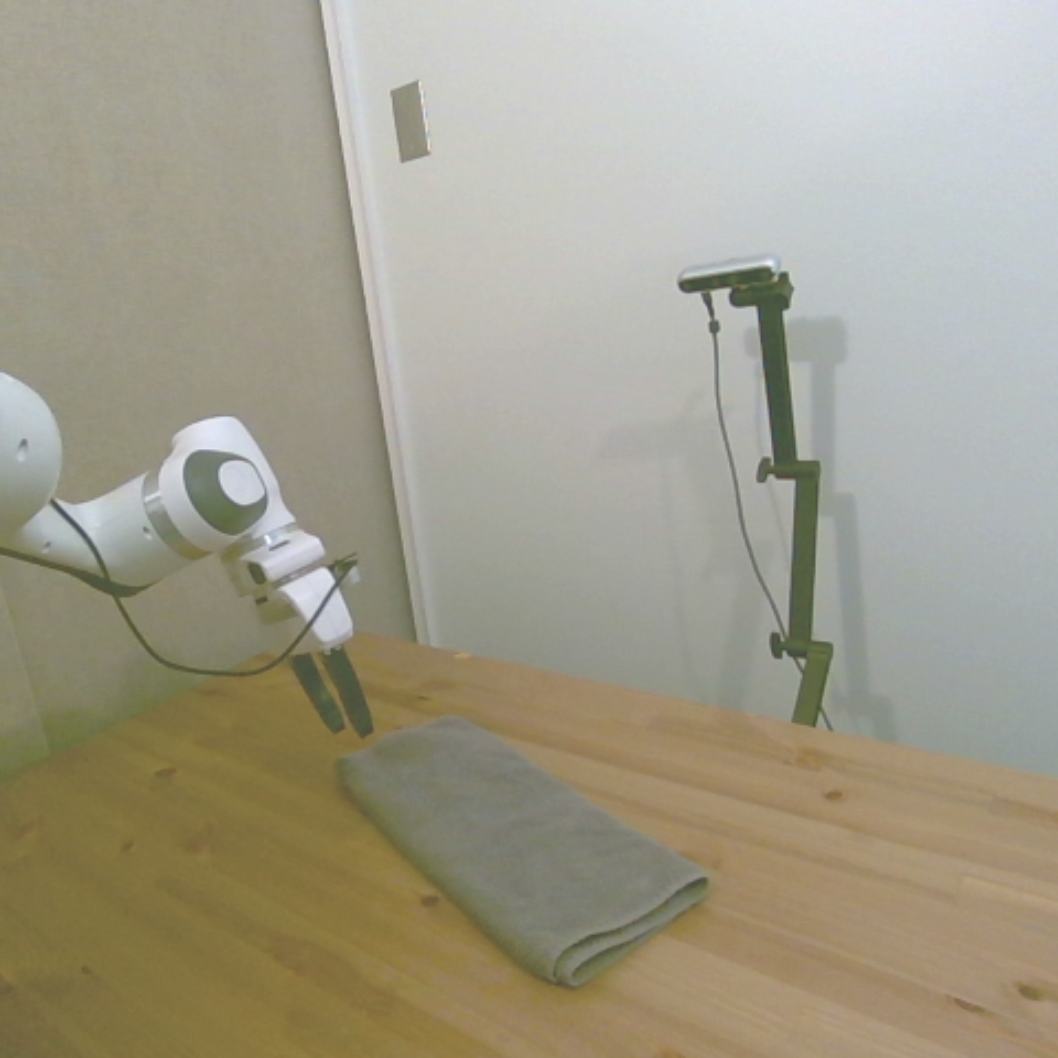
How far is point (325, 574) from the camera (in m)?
0.829
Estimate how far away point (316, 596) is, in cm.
81.7
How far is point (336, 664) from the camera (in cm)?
85.2
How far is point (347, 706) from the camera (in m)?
0.858
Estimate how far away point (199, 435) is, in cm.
84.0
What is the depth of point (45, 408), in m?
0.608
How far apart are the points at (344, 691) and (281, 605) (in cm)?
10.9
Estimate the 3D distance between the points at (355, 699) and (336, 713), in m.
0.095
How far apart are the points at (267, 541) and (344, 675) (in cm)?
15.3
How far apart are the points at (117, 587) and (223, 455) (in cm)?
16.1
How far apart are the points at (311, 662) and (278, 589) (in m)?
0.148
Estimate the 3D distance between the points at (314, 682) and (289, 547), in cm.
18.0
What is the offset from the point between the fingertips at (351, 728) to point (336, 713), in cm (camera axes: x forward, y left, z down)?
3.6, 2.1, -0.8
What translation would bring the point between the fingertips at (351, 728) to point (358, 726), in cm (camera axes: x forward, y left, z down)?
-4.6, -1.2, -1.3
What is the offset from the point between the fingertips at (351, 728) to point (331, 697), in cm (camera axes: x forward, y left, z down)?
3.7, 2.6, -2.5
